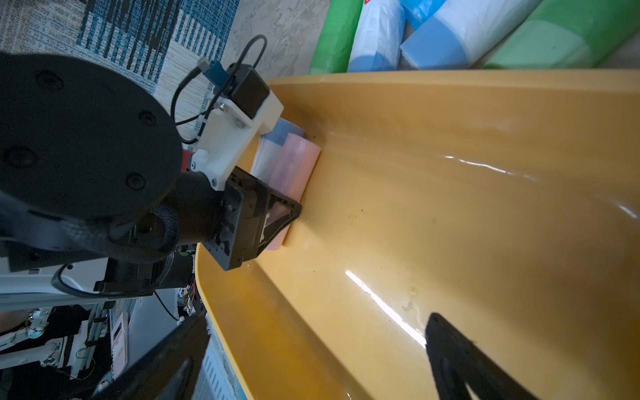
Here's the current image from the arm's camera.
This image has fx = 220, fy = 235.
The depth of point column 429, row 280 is 17 cm.
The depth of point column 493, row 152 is 15 cm.
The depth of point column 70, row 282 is 29 cm.
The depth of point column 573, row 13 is 12 cm.
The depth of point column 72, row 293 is 29 cm.
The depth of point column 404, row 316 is 18 cm.
